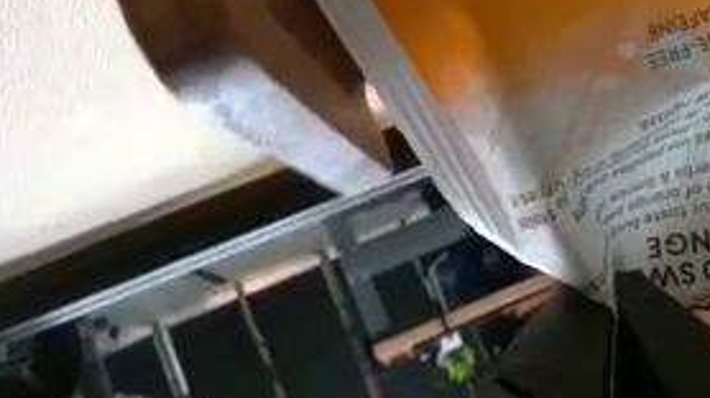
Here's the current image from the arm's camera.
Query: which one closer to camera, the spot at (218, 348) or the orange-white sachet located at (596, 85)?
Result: That's the orange-white sachet located at (596, 85).
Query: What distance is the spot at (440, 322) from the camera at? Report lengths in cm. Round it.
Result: It's 287 cm away.
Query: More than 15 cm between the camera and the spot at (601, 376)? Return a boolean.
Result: false
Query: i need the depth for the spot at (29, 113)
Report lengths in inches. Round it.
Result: 9 in, roughly.
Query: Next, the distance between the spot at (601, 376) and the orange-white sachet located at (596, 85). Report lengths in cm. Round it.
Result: It's about 4 cm.
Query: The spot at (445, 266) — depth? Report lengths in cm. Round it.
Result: It's about 298 cm away.
